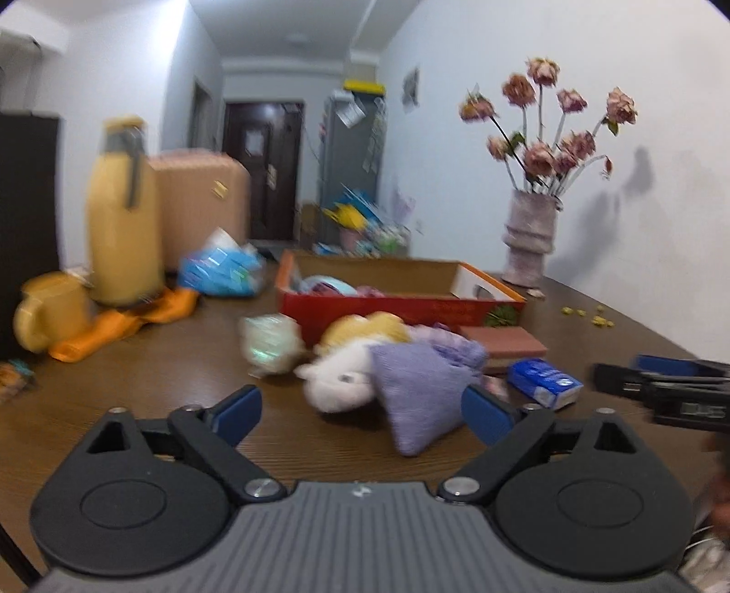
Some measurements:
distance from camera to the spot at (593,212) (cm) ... 76.5
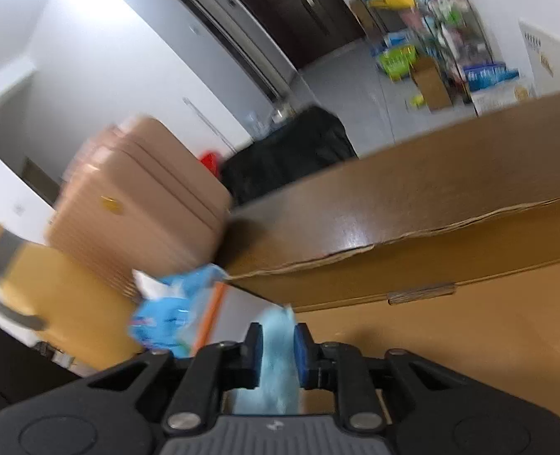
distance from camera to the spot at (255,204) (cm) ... 50.7
